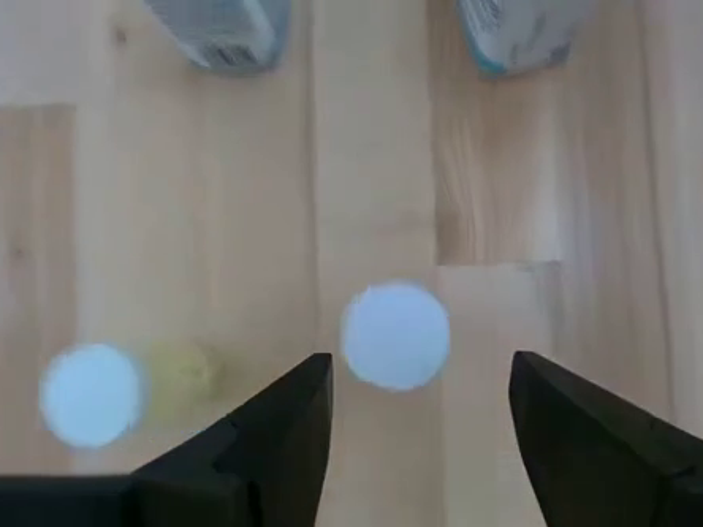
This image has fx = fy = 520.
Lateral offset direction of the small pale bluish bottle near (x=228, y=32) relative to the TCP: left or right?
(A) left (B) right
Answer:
A
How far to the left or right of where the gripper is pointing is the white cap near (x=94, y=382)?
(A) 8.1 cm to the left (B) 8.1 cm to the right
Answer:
A
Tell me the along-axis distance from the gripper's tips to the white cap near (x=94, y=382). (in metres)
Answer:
0.016 m
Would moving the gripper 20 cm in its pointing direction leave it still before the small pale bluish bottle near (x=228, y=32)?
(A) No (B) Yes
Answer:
A
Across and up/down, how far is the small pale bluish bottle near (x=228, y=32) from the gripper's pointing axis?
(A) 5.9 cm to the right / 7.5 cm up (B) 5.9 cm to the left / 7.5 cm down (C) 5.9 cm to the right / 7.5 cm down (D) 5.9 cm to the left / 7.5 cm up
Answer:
D
